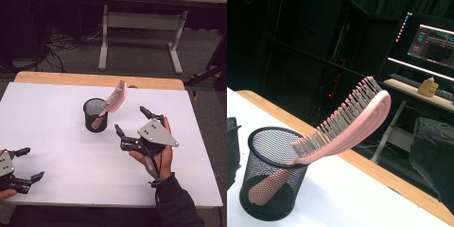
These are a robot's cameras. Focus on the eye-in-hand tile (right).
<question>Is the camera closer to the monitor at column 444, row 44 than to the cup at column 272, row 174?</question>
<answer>Nope.</answer>
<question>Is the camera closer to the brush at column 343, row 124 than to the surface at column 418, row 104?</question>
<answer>Yep.</answer>
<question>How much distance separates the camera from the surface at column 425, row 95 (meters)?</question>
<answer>1.233</answer>
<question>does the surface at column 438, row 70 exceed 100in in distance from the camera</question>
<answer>Nope.</answer>
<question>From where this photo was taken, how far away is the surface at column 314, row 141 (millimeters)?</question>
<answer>230</answer>
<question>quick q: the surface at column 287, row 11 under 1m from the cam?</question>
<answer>Nope.</answer>
